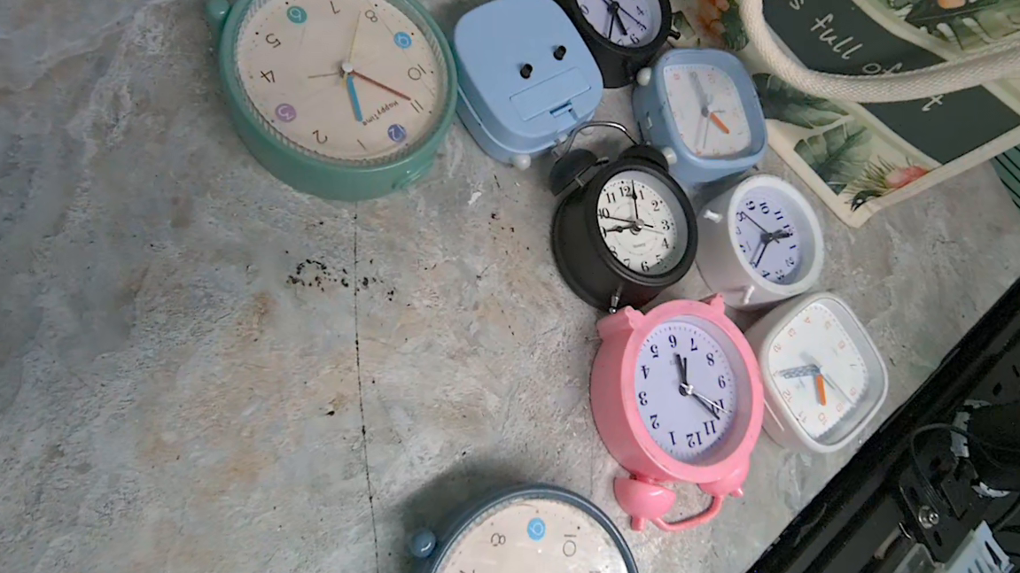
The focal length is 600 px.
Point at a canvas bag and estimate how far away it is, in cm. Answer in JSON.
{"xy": [963, 0], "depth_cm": 33.7}
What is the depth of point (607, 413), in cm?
35.8
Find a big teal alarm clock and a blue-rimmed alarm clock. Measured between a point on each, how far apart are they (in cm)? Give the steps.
Big teal alarm clock: at (338, 66), depth ≈ 33.8 cm
Blue-rimmed alarm clock: at (697, 104), depth ≈ 44.0 cm
Offset in the image plane ≈ 22.7 cm
Depth offset = 44.0 − 33.8 = 10.2 cm
Distance = √(offset in the image plane² + depth offset²) = √(22.7² + 10.2²) = 24.9 cm
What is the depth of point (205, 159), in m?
0.325
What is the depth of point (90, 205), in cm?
29.9
